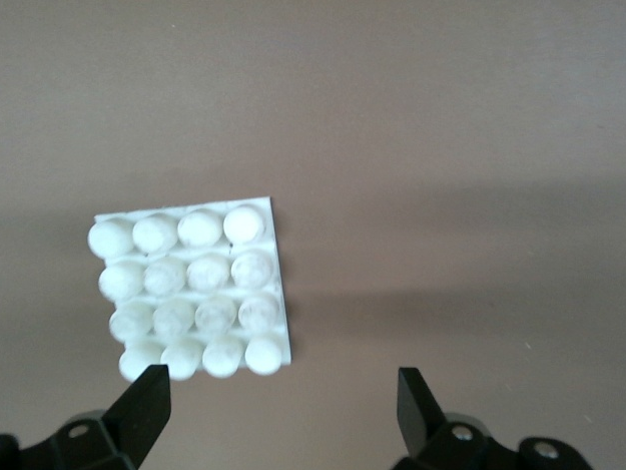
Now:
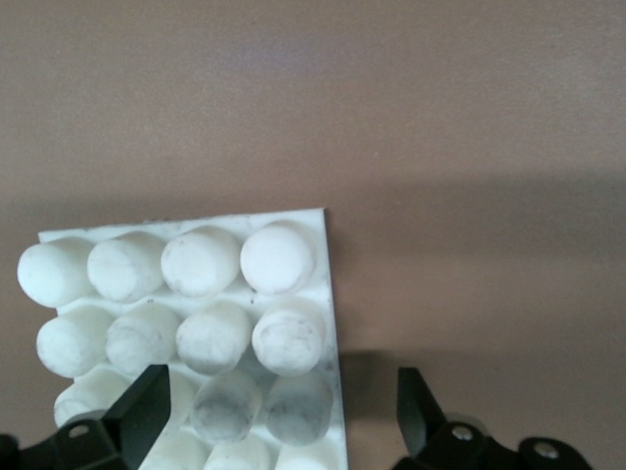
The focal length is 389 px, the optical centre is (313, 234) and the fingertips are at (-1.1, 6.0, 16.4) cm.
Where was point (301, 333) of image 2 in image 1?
[258, 265]
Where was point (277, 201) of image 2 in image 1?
[243, 193]
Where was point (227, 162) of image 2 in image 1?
[212, 171]
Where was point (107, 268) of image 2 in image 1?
[146, 233]
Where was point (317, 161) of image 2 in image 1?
[265, 170]
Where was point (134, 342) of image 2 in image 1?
[162, 276]
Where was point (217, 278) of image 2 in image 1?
[211, 236]
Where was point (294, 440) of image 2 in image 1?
[257, 328]
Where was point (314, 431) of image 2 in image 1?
[267, 321]
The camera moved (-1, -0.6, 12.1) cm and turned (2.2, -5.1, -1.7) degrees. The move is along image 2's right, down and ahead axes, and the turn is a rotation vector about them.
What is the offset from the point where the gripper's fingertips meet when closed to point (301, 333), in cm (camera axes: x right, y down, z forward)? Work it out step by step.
Match in image 1: (258, 265)
Lens distortion: small
Without the rotation = (258, 265) rotated by (-2.2, 5.1, 1.7) degrees = (292, 279)
Shift in y = 279 − 333 = -54 px
Pixels from centre = 279 − 234 = 45 px
Depth = (focal length × move down − pixels from centre × move ahead) ÷ shift = (389 × (-0.6) − 45 × 12.1) ÷ (-54) = (-233.4 − 544.5) ÷ (-54) = -777.9 ÷ (-54) = 14.4 cm
Right of the camera = (x − centre x) × depth ÷ focal length = (301 − 313) × 14.4 ÷ 389 = -0.4 cm
Down from the camera = (y − centre y) × depth ÷ focal length = (333 − 234) × 14.4 ÷ 389 = 3.7 cm
Offset = (right, down, depth) − fingertips = (-0.4, 3.7, 14.4) − (-1.1, 6.0, 16.4) = (0.7, -2.3, -2.0) cm
Between the fingers? no
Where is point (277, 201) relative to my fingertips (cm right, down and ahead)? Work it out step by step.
Match in image 1: (243, 193)
Lens distortion: small
Without the rotation = (243, 193) rotated by (-2.2, 5.1, 1.7) degrees = (279, 207)
Shift in y = 207 − 201 = 6 px, too small to triangulate
Depth ≈ 15.7 cm
Right of the camera = (x − centre x) × depth ÷ focal length = (277 − 313) × 15.7 ÷ 389 = -1.5 cm
Down from the camera = (y − centre y) × depth ÷ focal length = (201 − 234) × 15.7 ÷ 389 = -1.3 cm
Offset = (right, down, depth) − fingertips = (-1.5, -1.3, 15.7) − (-1.1, 6.0, 16.4) = (-0.4, -7.3, -0.7) cm
Between the fingers? no
